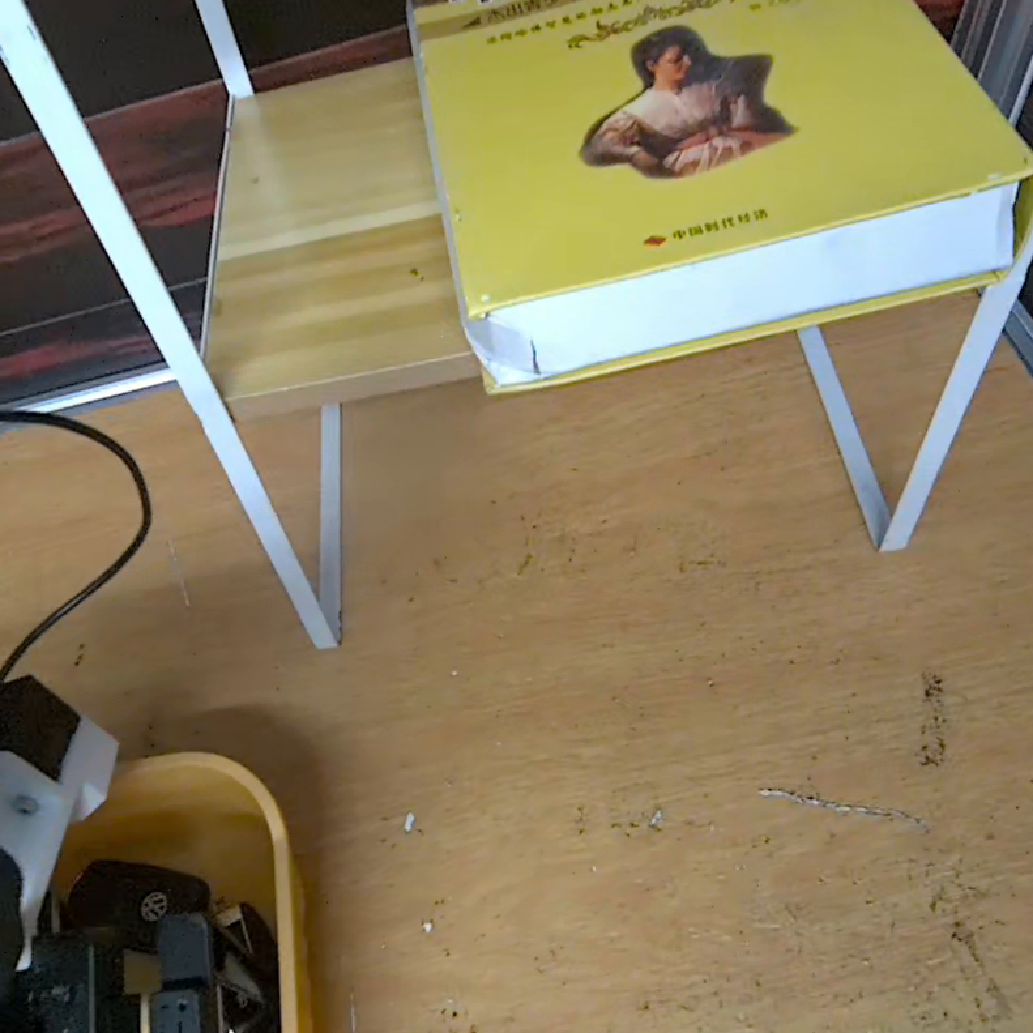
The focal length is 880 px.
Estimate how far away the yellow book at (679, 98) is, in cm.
28.6
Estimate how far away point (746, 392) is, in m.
0.496
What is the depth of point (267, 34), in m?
0.451
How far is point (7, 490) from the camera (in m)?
0.572
